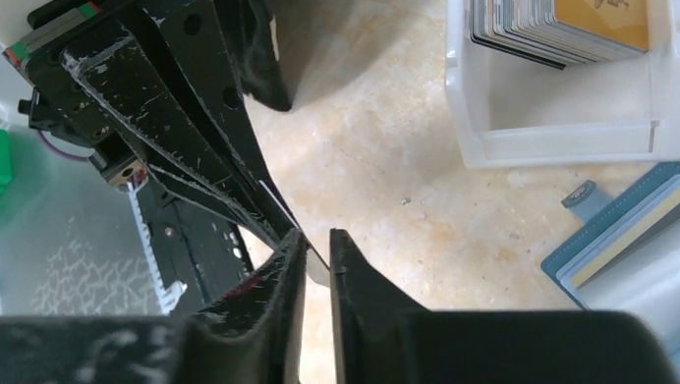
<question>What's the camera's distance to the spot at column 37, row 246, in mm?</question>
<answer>Depth: 619 millimetres.</answer>
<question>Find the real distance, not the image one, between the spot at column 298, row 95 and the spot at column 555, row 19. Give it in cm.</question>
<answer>I get 24.2 centimetres.</answer>
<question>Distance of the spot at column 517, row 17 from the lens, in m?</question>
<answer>Maybe 0.246 metres.</answer>
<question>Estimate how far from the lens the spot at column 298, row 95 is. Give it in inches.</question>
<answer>The camera is 16.3 inches from the spot at column 298, row 95.</answer>
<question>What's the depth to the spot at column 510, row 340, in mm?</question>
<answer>It's 33 millimetres away.</answer>
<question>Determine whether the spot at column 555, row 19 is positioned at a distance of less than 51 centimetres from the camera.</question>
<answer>yes</answer>
